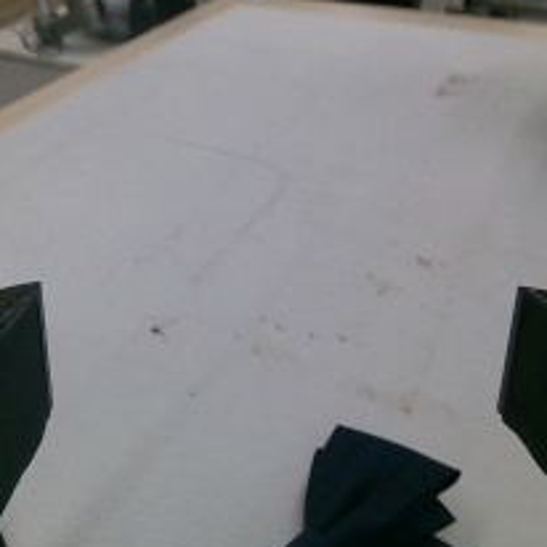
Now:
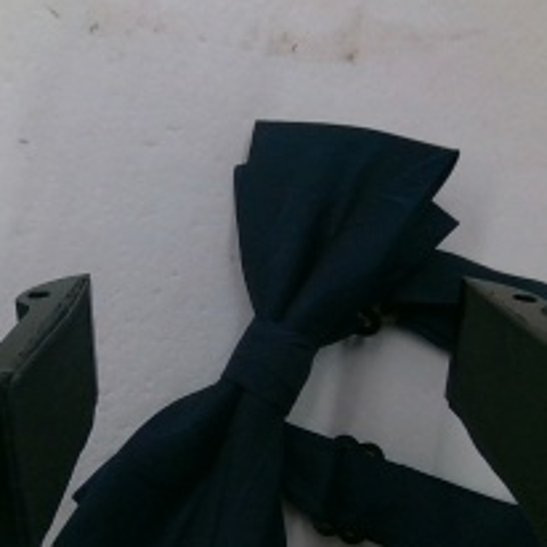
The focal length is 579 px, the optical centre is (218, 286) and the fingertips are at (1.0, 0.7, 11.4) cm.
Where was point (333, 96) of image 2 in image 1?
[390, 429]
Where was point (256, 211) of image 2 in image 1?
[323, 472]
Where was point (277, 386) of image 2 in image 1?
out of view
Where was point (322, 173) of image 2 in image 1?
[371, 462]
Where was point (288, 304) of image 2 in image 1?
[328, 525]
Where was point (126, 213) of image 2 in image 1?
[238, 453]
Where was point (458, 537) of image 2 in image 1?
out of view
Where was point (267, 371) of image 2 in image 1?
out of view
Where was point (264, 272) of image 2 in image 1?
[319, 505]
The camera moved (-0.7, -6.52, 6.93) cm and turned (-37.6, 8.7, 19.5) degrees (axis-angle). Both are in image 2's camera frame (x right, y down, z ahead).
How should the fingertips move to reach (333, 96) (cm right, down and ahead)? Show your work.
Match in image 1: (390, 429)
Lens distortion: small
Without the rotation = (390, 429) rotated by (37.6, -8.7, -19.5) degrees = (278, -16)
Shift in y = -16 - 96 = -112 px
Pixels from centre = -16 - 286 = -302 px
Depth = (focal length * move down - pixels from centre * move ahead) / shift = (579 * (-6.52) - (-302) * 6.93) / (-112) = (-3775.08 - (-2092.86)) / (-112) = -1682.22 / (-112) = 15.0 cm
Right of the camera = (x - centre x) * depth / focal length = (333 - 218) * 15.0 / 579 = 3.0 cm
Down from the camera = (y - centre y) * depth / focal length = (96 - 286) * 15.0 / 579 = -4.9 cm
Offset = (right, down, depth) - fingertips = (3.0, -4.9, 15.0) - (1.0, 0.7, 11.4) = (2.0, -5.6, 3.6) cm
Would the fingertips close on that exact spot? no
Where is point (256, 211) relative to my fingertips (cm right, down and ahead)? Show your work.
Match in image 1: (323, 472)
Lens distortion: small
Without the rotation = (323, 472) rotated by (37.6, -8.7, -19.5) degrees = (223, 53)
Shift in y = 53 - 211 = -158 px
Pixels from centre = 53 - 286 = -233 px
Depth = (focal length * move down - pixels from centre * move ahead) / shift = (579 * (-6.52) - (-233) * 6.93) / (-158) = (-3775.08 - (-1614.69)) / (-158) = -2160.39 / (-158) = 13.7 cm
Right of the camera = (x - centre x) * depth / focal length = (256 - 218) * 13.7 / 579 = 0.9 cm
Down from the camera = (y - centre y) * depth / focal length = (211 - 286) * 13.7 / 579 = -1.8 cm
Offset = (right, down, depth) - fingertips = (0.9, -1.8, 13.7) - (1.0, 0.7, 11.4) = (-0.1, -2.5, 2.3) cm
Would the fingertips close on that exact spot? no
